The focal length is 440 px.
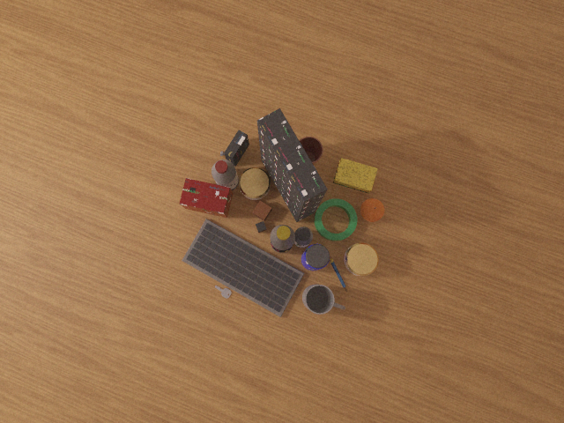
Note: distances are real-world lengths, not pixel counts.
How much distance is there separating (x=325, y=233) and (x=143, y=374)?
23.61 inches

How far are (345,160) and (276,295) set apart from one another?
403 mm

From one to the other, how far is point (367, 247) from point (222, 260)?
0.381 m

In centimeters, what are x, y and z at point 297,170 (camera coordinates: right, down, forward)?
(3.1, -8.4, 90.3)

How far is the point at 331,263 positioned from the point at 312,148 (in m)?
0.314

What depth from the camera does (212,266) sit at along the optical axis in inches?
45.46

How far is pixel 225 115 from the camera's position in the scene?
1238 mm

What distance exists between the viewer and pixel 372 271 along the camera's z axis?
1141mm

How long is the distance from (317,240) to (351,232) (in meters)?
0.091

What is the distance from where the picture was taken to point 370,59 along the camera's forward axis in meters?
1.271

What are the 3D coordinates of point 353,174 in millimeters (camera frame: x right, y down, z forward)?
(191, -100, 1187)

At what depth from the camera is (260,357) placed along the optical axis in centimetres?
113.3

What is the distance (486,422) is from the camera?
3.671ft

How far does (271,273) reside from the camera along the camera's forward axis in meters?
1.152

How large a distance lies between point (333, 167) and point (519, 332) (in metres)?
0.634

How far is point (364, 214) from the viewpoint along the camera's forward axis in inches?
45.49

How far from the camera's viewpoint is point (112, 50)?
1.265 meters

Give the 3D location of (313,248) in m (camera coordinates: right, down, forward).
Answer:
(0.073, 0.085, 1.029)

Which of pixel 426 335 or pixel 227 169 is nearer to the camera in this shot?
pixel 227 169
